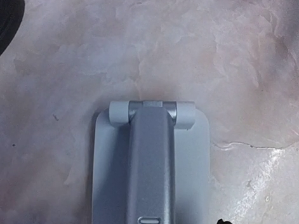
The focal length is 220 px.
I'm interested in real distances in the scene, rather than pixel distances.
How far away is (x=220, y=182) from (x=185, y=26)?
0.372 feet

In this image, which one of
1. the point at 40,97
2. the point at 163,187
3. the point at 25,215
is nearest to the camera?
the point at 163,187

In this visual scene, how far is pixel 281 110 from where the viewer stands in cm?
14.4

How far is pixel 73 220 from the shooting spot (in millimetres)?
123

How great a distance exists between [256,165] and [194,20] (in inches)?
4.50

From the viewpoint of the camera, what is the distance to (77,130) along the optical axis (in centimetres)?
13.8

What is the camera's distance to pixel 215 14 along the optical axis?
0.539ft

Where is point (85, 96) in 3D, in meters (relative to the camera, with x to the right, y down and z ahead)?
(-0.042, -0.010, 0.144)

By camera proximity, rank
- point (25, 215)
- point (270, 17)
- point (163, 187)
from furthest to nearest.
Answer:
1. point (270, 17)
2. point (25, 215)
3. point (163, 187)

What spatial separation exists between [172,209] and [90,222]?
0.063m

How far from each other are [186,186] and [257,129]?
0.214 ft

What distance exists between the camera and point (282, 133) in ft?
0.459

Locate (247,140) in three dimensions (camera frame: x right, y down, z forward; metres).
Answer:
(0.065, 0.018, 0.138)

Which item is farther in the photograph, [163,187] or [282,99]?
[282,99]

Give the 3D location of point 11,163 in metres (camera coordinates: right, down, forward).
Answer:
(-0.094, 0.034, 0.131)

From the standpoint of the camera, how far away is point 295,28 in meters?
0.166

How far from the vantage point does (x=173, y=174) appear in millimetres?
97

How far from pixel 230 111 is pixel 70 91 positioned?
4.24 inches

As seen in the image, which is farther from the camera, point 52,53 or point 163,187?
point 52,53

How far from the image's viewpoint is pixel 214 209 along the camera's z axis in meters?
0.126

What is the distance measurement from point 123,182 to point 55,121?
0.203 feet

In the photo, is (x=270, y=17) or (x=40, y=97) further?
(x=270, y=17)

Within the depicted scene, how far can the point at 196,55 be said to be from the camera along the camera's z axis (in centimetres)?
15.3
